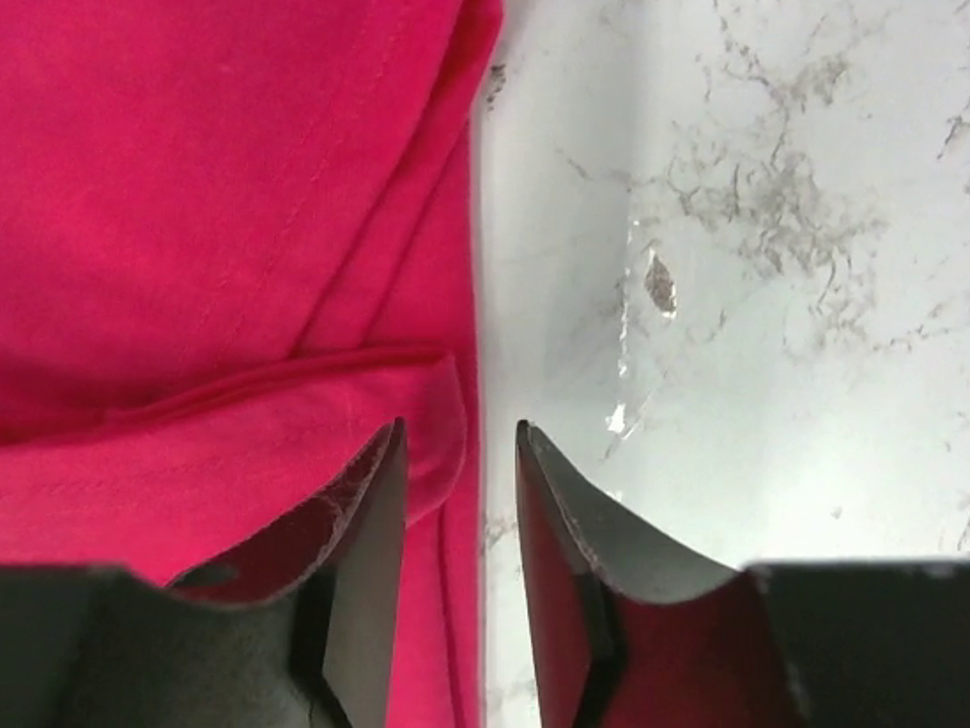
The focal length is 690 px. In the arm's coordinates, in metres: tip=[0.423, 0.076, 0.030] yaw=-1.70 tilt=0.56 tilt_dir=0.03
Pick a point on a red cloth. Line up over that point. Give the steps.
Red cloth: at (190, 234)
Going straight down, the gripper lands at: (463, 424)
Error right in the picture ≈ -0.057 m
Error up in the picture ≈ 0.044 m
Picture right, in the arm's axes = (cos(yaw), sin(yaw)) = (cos(-1.70), sin(-1.70)) = (-0.129, -0.992)
Picture up, in the arm's axes = (-sin(yaw), cos(yaw)) = (0.992, -0.129)
Move = error right × picture right + error up × picture up = -0.057 × (-0.129, -0.992) + 0.044 × (0.992, -0.129) = (0.051, 0.051) m
Target = tip + move = (0.423, 0.076) + (0.051, 0.051) = (0.474, 0.127) m
Length of the move = √(0.051² + 0.051²) = 0.072 m
Already lined up (within 0.02 m)? 0.072 ≥ 0.02, so no
